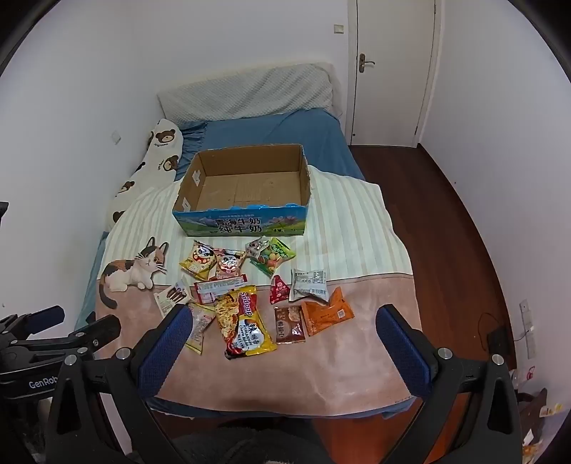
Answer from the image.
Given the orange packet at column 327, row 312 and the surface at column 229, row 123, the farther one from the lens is the surface at column 229, row 123.
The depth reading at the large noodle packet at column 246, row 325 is 43 cm.
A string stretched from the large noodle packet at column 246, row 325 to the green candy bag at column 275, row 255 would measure 19 cm.
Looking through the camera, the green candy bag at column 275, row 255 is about 54 cm away.
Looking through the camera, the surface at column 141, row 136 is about 130 cm away.
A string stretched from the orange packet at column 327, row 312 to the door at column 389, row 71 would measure 206 cm.
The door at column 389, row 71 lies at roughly 134 cm from the camera.
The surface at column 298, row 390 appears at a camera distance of 37 cm.
